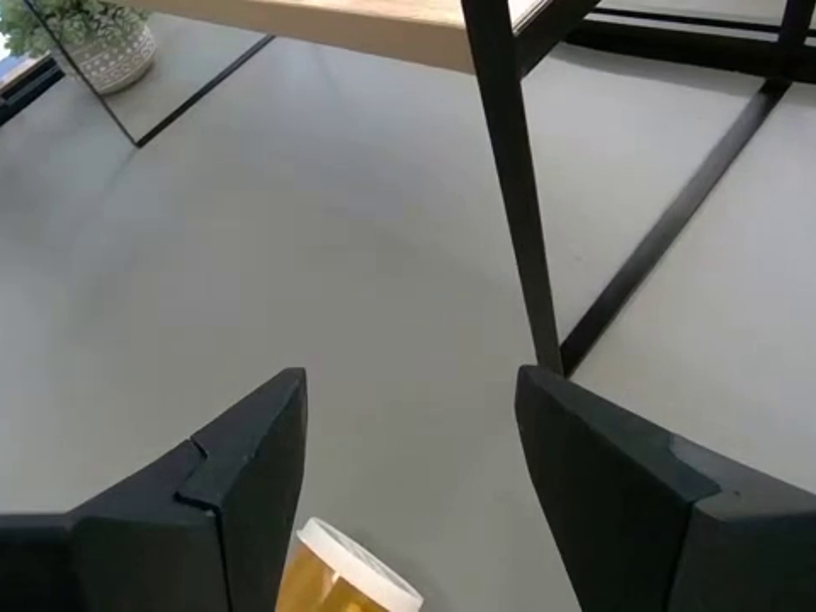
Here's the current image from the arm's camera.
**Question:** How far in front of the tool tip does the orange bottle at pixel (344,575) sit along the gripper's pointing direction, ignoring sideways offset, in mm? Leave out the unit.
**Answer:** 36

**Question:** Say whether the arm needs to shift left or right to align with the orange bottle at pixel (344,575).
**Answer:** left

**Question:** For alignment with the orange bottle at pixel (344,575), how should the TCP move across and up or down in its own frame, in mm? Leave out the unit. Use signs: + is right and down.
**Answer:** [-19, 84]

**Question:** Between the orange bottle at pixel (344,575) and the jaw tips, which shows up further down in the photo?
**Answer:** the orange bottle at pixel (344,575)

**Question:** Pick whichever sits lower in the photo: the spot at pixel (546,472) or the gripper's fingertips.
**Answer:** the spot at pixel (546,472)

